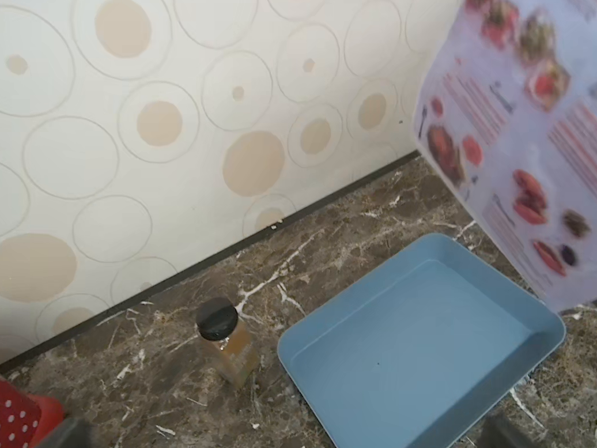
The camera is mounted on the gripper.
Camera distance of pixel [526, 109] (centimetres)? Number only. 16.3
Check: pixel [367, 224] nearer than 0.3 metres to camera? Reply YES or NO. NO.
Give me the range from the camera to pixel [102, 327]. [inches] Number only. 21.3
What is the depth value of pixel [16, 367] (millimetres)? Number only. 514
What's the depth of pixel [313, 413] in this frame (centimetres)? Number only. 42.6
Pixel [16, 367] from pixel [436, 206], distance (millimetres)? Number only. 646
